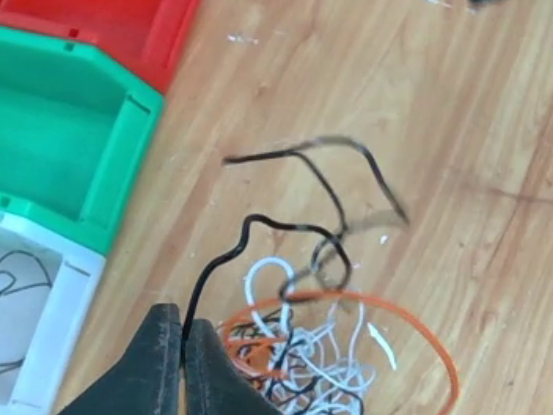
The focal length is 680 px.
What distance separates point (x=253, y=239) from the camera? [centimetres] 47.3
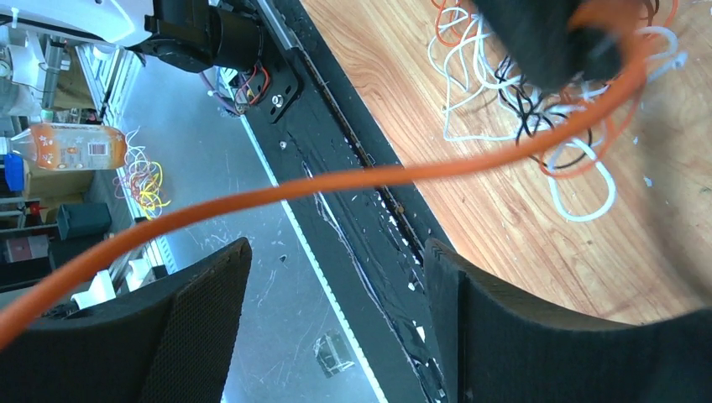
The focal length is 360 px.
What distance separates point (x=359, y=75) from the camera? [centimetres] 35.5
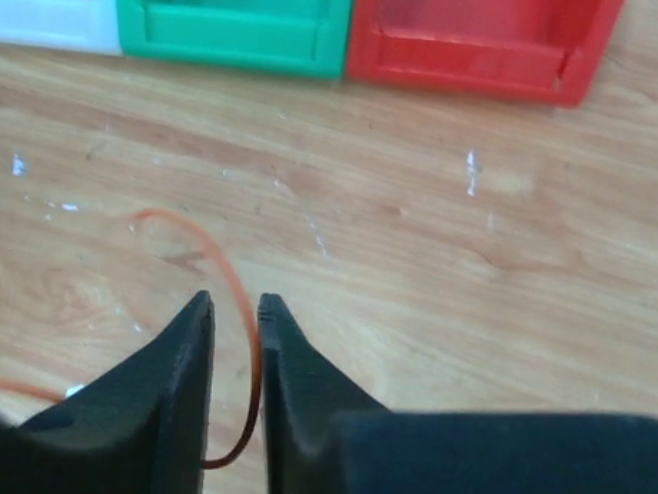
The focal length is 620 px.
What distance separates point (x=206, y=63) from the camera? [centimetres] 32.6
